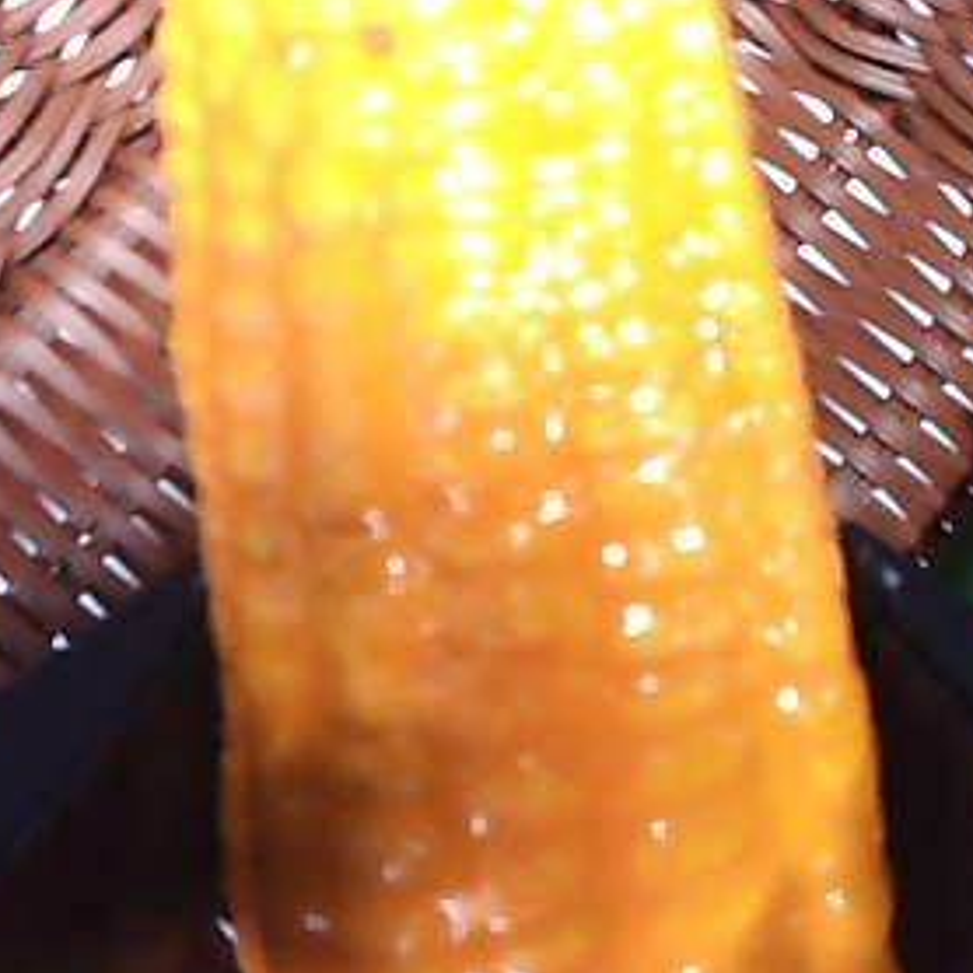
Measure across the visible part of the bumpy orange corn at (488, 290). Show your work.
Physical span ≈ 4.1 cm
Endpoints: (175, 326), (773, 259)
Span in the image = √((773 − 175)² + (326 − 259)²) = 602 px
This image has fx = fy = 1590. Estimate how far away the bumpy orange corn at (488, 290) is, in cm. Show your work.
Distance from the camera = focal length × physical span ÷ span in the image = 1590 × 4.1 ÷ 602 = 10.8 cm
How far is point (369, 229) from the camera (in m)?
0.100
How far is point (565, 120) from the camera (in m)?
0.101
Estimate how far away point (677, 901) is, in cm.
10.1
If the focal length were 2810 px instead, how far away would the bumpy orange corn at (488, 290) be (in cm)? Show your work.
Distance from the camera = focal length × physical span ÷ span in the image = 2810 × 4.1 ÷ 602 = 19.1 cm
